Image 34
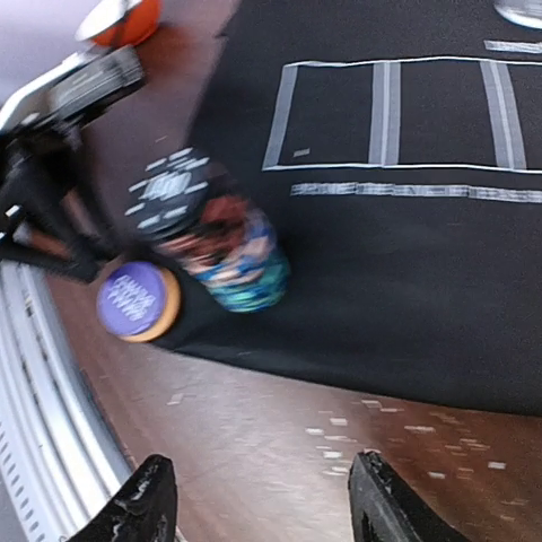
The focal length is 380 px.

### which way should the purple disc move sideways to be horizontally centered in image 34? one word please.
right

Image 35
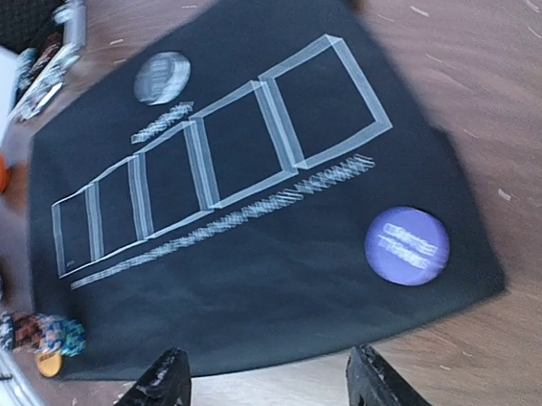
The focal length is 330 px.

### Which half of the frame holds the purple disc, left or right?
right

